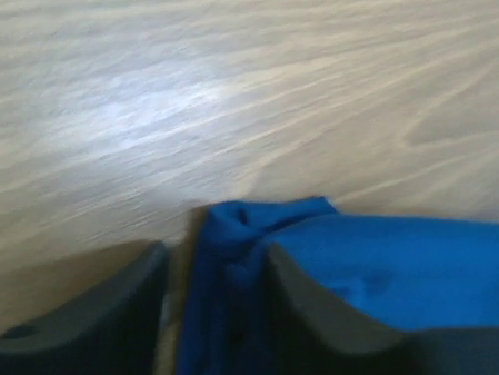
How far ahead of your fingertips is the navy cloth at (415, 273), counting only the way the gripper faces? 18mm.
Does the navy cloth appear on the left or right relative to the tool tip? Right.
